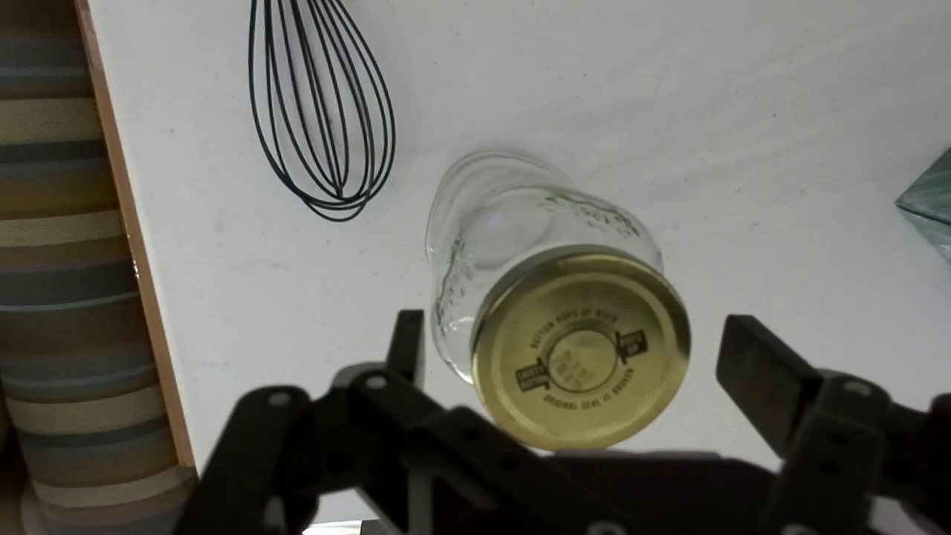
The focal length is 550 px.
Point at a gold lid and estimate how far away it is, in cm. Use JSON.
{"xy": [582, 328], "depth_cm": 16.2}
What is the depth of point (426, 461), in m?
0.090
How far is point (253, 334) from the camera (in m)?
0.342
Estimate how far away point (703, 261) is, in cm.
35.2
